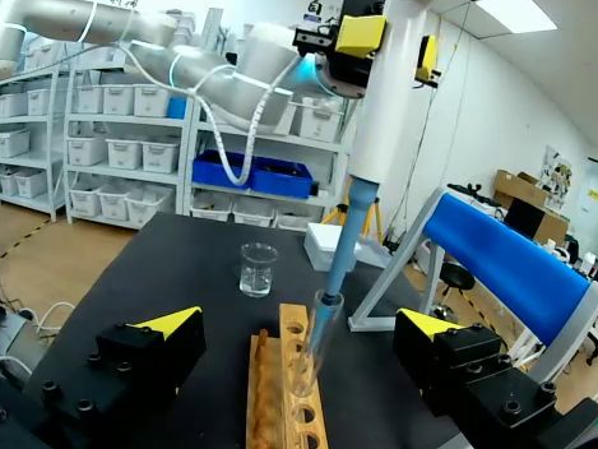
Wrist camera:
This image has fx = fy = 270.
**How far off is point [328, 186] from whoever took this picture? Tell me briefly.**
Relative to the camera, point [328, 186] sits at a depth of 2.412 metres.

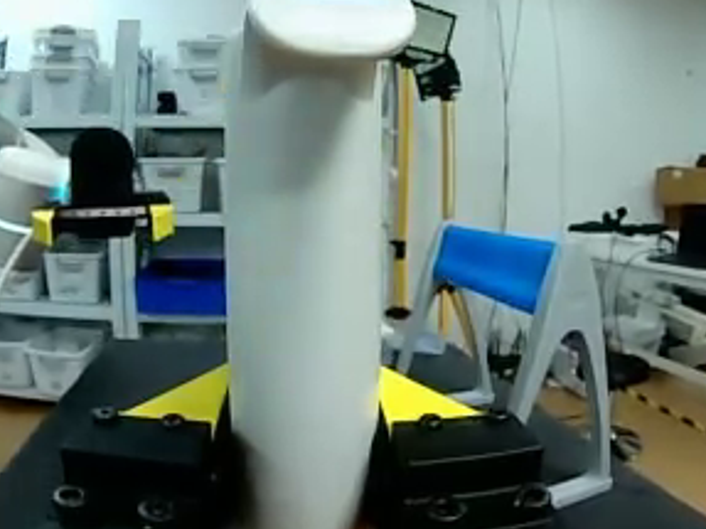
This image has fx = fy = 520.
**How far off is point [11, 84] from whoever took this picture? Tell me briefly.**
Relative to the camera, point [11, 84] sits at a depth of 1.893 metres.

